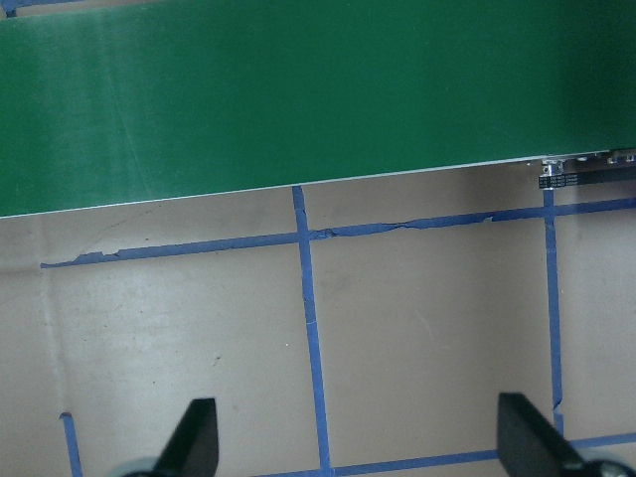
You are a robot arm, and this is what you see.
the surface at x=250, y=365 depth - 0.451 m
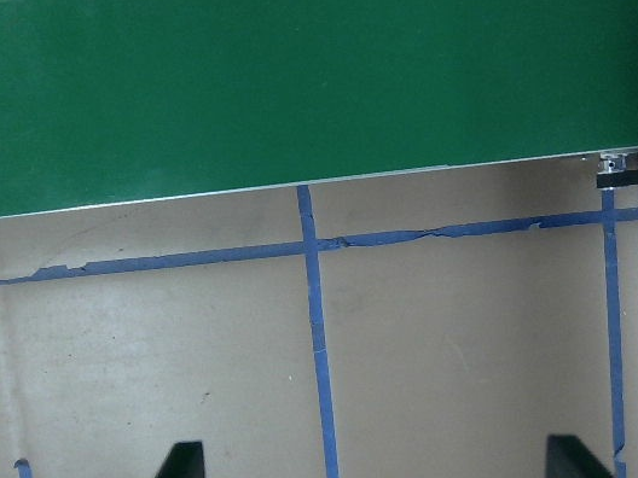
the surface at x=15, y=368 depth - 0.445 m
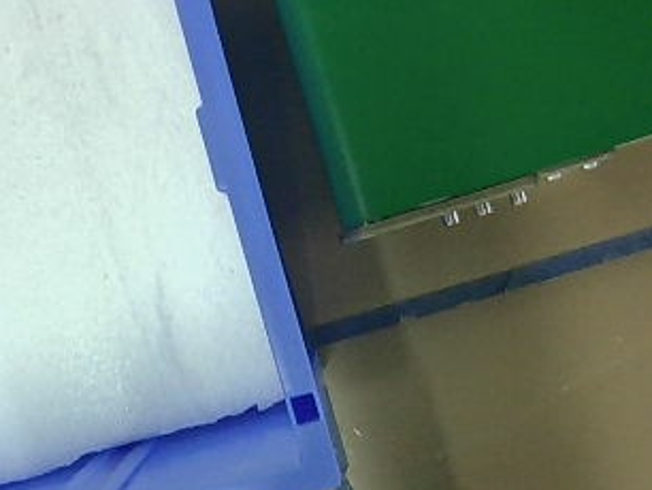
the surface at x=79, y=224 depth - 0.441 m
